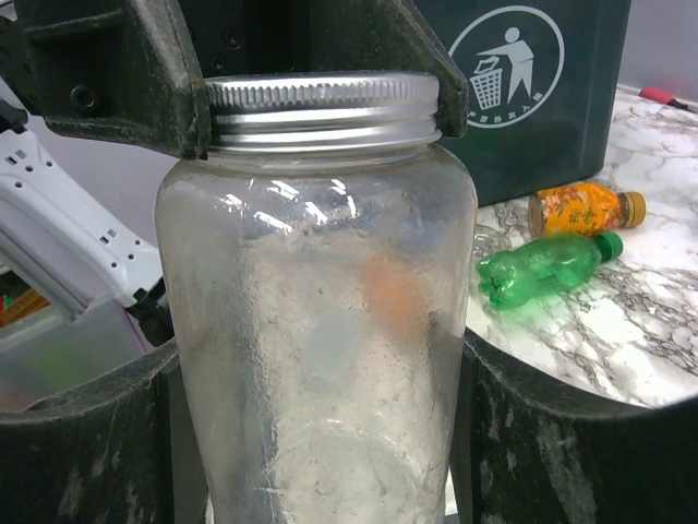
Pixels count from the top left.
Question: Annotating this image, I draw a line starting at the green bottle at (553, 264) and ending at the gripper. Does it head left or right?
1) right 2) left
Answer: 2

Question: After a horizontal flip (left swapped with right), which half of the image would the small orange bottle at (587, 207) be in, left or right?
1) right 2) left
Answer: 2

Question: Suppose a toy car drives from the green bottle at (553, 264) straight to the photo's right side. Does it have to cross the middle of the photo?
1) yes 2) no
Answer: 2

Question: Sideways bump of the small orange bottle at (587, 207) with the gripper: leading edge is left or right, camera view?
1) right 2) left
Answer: 1

